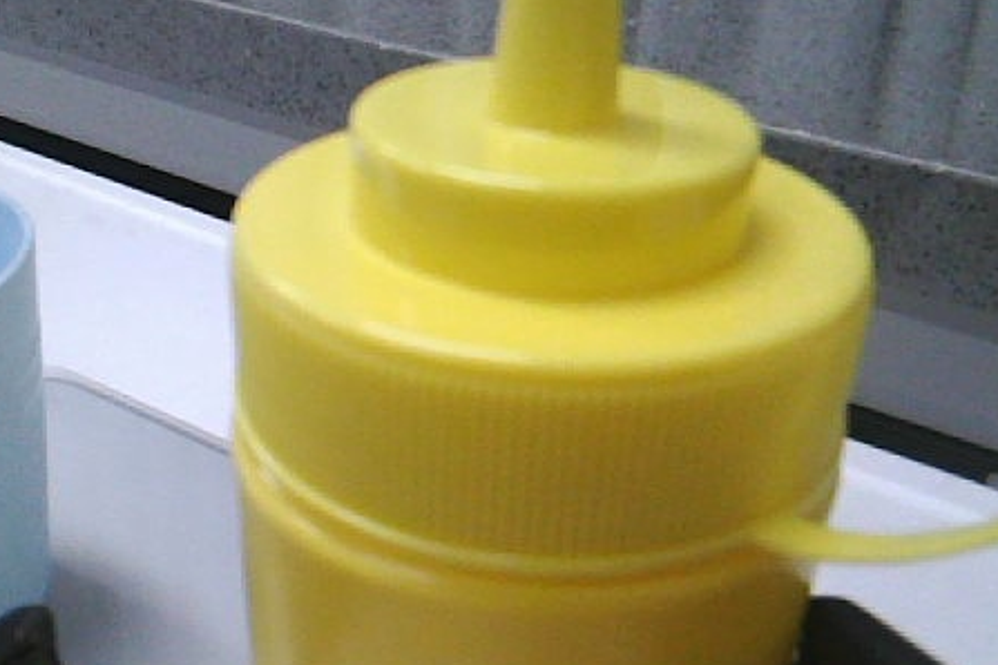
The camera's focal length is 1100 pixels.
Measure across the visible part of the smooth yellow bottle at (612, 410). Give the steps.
Physical span ~ 5.6 cm
Endpoints: (240, 410), (842, 410)
Apparent span = 842 - 240 = 602 px
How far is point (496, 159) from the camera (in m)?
0.092
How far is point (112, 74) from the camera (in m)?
0.506
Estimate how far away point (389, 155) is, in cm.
9.4
